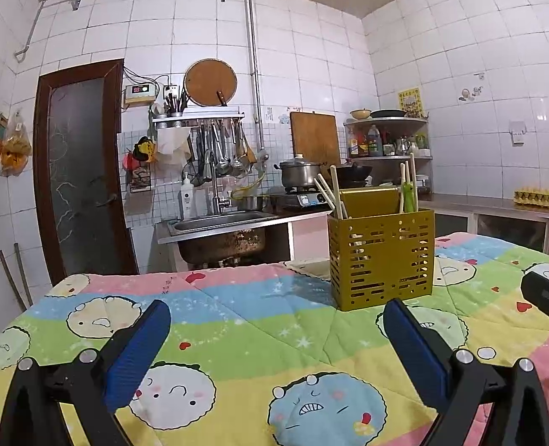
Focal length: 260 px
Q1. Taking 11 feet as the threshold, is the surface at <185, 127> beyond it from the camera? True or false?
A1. false

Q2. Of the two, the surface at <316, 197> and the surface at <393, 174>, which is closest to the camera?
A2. the surface at <316, 197>

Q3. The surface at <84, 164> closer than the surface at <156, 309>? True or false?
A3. false

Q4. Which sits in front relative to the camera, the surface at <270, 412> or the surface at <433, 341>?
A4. the surface at <433, 341>

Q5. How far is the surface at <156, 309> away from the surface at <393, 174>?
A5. 8.0 feet

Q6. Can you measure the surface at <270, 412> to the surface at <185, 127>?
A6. 5.0 feet

